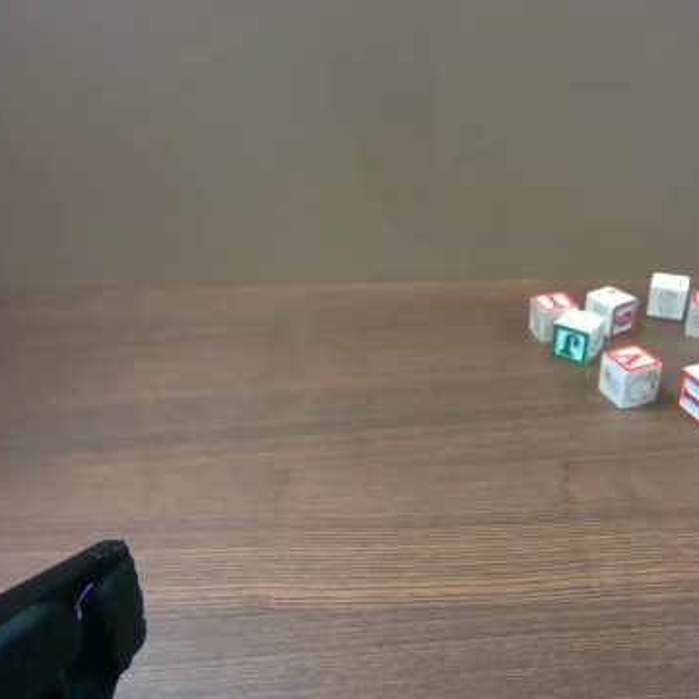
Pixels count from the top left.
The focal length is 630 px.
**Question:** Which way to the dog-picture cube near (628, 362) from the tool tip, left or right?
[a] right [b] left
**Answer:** a

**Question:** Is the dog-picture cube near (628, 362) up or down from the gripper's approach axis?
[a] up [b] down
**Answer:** b

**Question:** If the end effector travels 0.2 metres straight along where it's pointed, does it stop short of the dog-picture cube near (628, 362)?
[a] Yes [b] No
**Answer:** a

